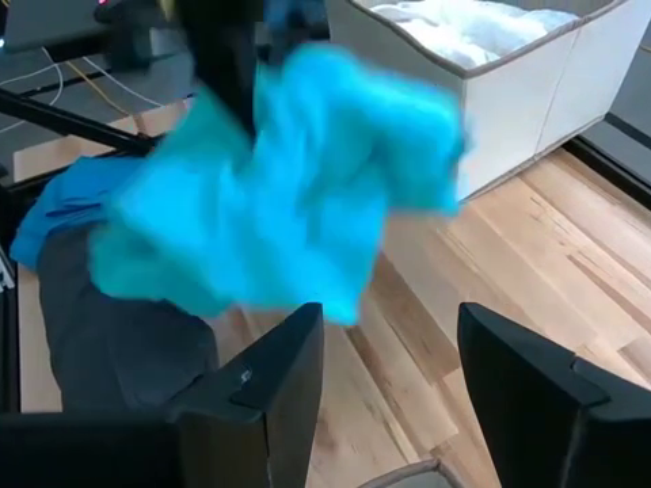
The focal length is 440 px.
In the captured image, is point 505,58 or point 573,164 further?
point 573,164

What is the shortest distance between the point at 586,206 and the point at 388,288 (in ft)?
0.930

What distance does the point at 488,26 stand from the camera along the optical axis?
49.4 centimetres

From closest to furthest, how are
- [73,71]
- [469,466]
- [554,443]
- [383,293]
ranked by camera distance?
1. [554,443]
2. [469,466]
3. [383,293]
4. [73,71]

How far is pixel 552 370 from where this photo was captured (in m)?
0.068

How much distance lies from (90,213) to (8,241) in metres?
0.143

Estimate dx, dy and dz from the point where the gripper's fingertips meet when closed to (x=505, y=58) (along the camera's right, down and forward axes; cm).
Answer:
(15.2, -19.4, 29.5)

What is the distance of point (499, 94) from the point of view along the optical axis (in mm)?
435

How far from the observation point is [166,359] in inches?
15.02

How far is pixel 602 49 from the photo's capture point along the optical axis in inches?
18.58

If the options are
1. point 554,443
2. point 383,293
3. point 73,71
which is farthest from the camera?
point 73,71

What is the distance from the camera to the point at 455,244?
52.4cm

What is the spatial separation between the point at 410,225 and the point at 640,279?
267 millimetres

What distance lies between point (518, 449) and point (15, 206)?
2.332 ft

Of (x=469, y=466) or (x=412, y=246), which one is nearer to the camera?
(x=469, y=466)

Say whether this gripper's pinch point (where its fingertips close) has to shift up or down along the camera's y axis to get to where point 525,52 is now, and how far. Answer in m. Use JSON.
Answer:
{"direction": "up", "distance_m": 0.204}

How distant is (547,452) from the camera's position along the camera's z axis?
66 mm

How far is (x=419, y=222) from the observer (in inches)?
21.77

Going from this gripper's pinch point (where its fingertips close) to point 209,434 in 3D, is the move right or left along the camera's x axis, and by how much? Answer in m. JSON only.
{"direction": "left", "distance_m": 0.029}

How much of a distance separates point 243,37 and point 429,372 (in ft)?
1.094

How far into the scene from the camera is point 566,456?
0.198ft

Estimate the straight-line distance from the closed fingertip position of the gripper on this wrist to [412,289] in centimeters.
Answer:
39.3

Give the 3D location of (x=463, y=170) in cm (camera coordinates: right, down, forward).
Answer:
(16.2, -8.7, 50.7)

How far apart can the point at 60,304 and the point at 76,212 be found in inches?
5.29

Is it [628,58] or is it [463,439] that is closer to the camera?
[463,439]

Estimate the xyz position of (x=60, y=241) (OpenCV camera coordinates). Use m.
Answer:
(-0.310, -0.003, 0.536)

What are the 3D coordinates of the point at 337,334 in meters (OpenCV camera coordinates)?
(0.013, 0.095, 0.466)
